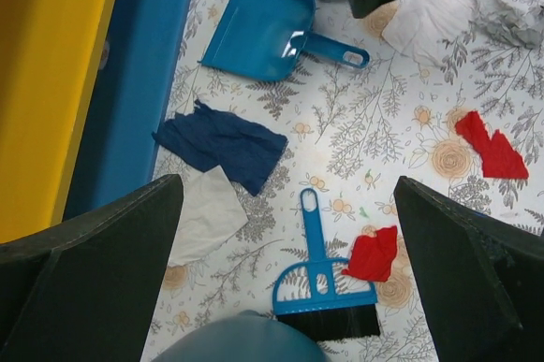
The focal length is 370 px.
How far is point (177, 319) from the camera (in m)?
0.394
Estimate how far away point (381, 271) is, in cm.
37.3
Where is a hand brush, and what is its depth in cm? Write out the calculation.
Pixel: (330, 315)
Endpoints: (314, 191), (328, 340)
Size in the image = sqrt((328 - 314)^2 + (340 - 191)^2) = 150 px
True size ≈ 15.2 cm
Distance = focal length * true size / size in the image = 370 * 15.2 / 150 = 37.5 cm
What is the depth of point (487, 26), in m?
0.393
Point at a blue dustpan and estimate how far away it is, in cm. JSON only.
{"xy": [263, 32], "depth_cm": 42.9}
